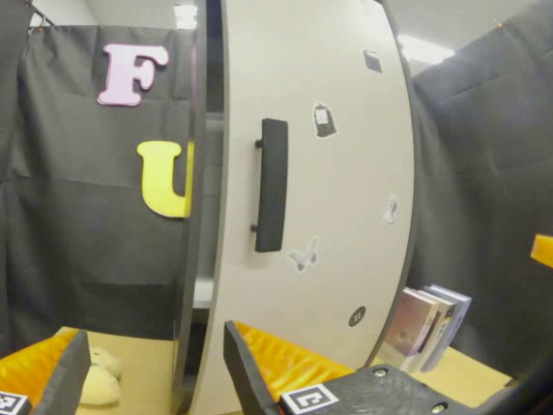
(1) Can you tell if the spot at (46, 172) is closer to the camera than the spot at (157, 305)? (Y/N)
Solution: Y
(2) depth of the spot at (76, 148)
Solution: 100 centimetres
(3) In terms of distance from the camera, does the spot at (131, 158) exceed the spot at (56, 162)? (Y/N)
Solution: Y
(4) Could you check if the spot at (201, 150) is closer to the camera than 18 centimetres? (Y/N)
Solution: N
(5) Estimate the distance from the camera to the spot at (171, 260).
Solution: 115 centimetres
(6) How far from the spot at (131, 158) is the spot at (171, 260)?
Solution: 50 centimetres
